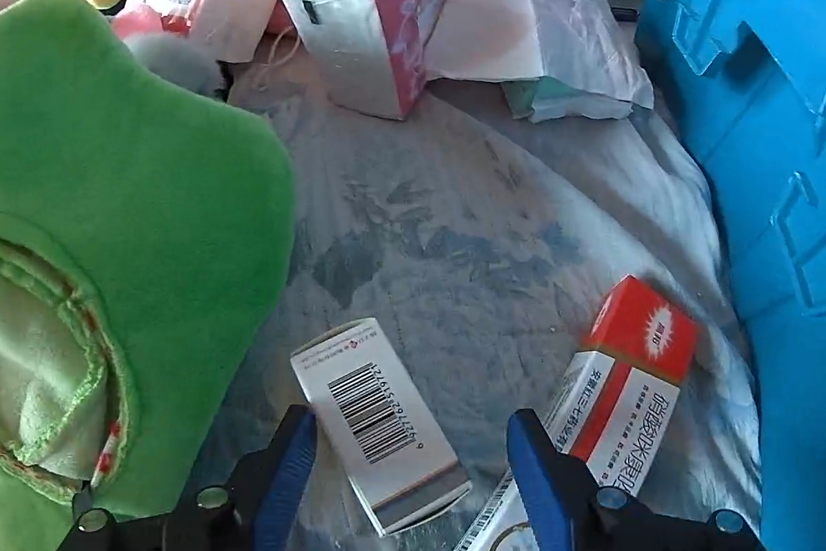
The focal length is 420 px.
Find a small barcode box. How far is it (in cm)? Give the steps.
Pixel: (406, 474)
Endpoints: (336, 450), (422, 401)
Apparent size = √((422 - 336)² + (450 - 401)²) = 99 px
Physical size ≈ 2.8 cm
Depth = focal length × physical size / apparent size = 420 × 2.8 / 99 = 11.9 cm
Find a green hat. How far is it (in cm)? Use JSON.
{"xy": [96, 284], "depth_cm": 9.2}
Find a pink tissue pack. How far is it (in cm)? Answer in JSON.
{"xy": [364, 3], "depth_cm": 13.2}
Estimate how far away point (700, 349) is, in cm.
15.6
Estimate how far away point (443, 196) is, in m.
0.19
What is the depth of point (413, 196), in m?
0.19
